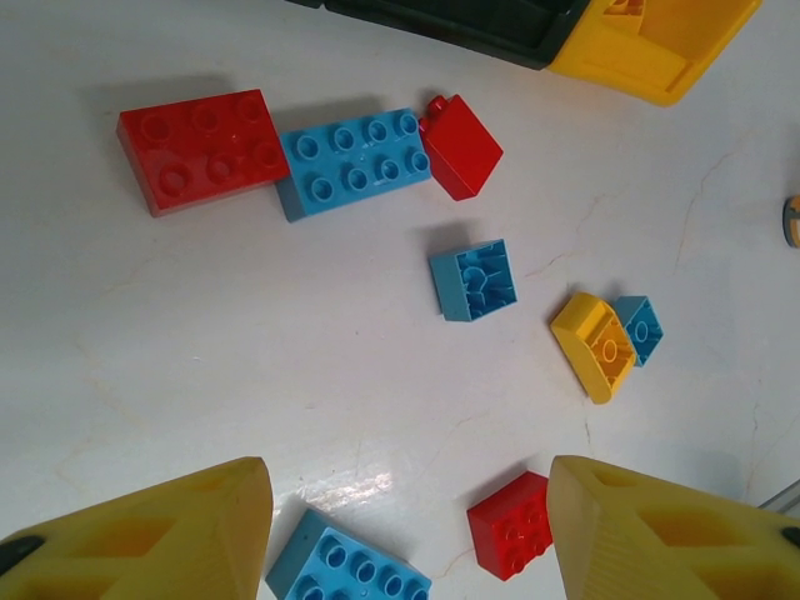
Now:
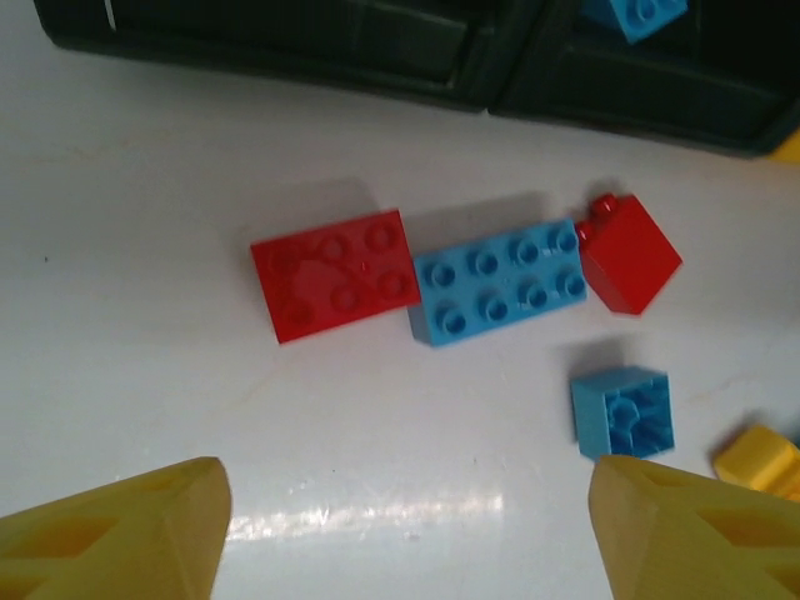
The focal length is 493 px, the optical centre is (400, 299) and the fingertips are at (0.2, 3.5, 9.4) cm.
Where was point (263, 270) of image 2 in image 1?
[135, 139]
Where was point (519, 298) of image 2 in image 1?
[375, 170]
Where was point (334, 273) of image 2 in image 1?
[207, 143]
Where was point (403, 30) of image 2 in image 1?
out of view
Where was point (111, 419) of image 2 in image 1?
out of view
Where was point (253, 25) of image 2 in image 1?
out of view
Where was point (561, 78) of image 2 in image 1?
out of view
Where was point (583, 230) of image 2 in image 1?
[421, 125]
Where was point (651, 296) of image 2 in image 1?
[484, 180]
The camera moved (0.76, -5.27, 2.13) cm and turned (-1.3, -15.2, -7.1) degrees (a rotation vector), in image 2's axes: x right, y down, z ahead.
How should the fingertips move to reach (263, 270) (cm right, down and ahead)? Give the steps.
In image 1: (135, 139)
Lens distortion: small
Without the rotation = (135, 139) rotated by (1.3, 15.2, 7.1) degrees = (304, 121)
Disparity in y = 121 - 270 = -149 px
Pixels from centre = 121 - 299 = -178 px
Depth = (focal length * move down - pixels from centre * move ahead) / disparity = (493 * (-5.27) - (-178) * 2.13) / (-149) = (-2598.11 - (-379.14)) / (-149) = -2218.97 / (-149) = 14.9 cm
Right of the camera = (x - centre x) * depth / focal length = (263 - 400) * 14.9 / 493 = -4.1 cm
Down from the camera = (y - centre y) * depth / focal length = (270 - 299) * 14.9 / 493 = -0.9 cm
Offset = (right, down, depth) - fingertips = (-4.1, -0.9, 14.9) - (0.2, 3.5, 9.4) = (-4.3, -4.4, 5.5) cm
Would closing now pinch that exact spot? no
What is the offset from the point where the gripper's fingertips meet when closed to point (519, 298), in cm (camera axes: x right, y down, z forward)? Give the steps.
In image 1: (375, 170)
Lens distortion: small
Without the rotation = (375, 170) rotated by (1.3, 15.2, 7.1) degrees = (525, 160)
Disparity in y = 160 - 298 = -138 px
Pixels from centre = 160 - 299 = -139 px
Depth = (focal length * move down - pixels from centre * move ahead) / disparity = (493 * (-5.27) - (-139) * 2.13) / (-138) = (-2598.11 - (-296.07)) / (-138) = -2302.04 / (-138) = 16.7 cm
Right of the camera = (x - centre x) * depth / focal length = (519 - 400) * 16.7 / 493 = 4.0 cm
Down from the camera = (y - centre y) * depth / focal length = (298 - 299) * 16.7 / 493 = 0.0 cm
Offset = (right, down, depth) - fingertips = (4.0, 0.0, 16.7) - (0.2, 3.5, 9.4) = (3.8, -3.5, 7.3) cm
Would closing now pinch that exact spot? no
